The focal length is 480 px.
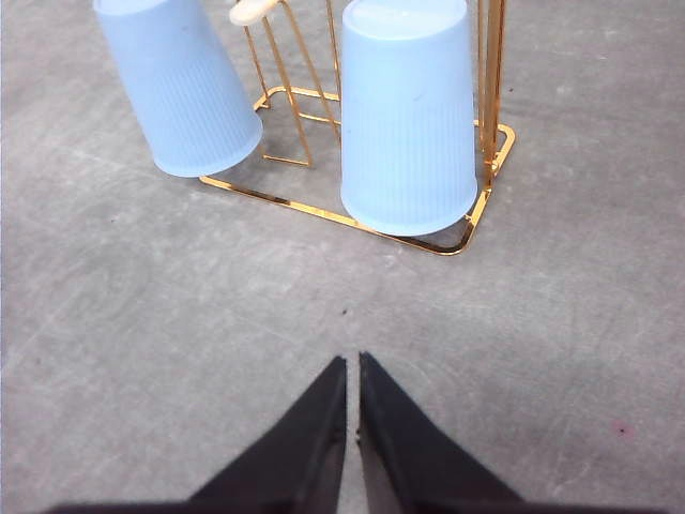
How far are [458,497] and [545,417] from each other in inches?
7.96

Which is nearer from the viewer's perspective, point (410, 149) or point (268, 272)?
point (410, 149)

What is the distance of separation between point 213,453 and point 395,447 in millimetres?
214

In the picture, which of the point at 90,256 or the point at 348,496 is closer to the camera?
the point at 348,496

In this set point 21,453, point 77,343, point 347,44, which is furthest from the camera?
point 77,343

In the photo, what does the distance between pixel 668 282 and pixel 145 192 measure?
0.38m

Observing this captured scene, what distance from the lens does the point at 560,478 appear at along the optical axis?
0.751ft

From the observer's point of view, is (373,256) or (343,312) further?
(373,256)

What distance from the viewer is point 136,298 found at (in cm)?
33.9

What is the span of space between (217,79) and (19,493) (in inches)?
10.51

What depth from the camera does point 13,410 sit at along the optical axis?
30.2 cm

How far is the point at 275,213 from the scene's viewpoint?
1.195 feet

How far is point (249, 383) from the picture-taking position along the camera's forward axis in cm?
28.5

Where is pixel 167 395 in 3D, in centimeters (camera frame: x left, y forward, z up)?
(11.0, 29.0, -8.3)

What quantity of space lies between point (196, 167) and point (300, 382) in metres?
0.16

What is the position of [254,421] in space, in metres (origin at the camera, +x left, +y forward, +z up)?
(0.054, 0.271, -0.092)

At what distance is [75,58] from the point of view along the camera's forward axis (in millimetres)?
572

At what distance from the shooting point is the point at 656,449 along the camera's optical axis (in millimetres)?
229

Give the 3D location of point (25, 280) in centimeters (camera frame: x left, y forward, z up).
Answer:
(24.7, 36.8, -1.8)

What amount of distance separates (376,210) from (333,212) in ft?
0.28

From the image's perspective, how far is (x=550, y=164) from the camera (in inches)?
13.59

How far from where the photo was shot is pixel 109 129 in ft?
1.54

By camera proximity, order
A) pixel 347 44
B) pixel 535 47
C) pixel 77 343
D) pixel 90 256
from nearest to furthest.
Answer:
pixel 347 44 < pixel 77 343 < pixel 90 256 < pixel 535 47
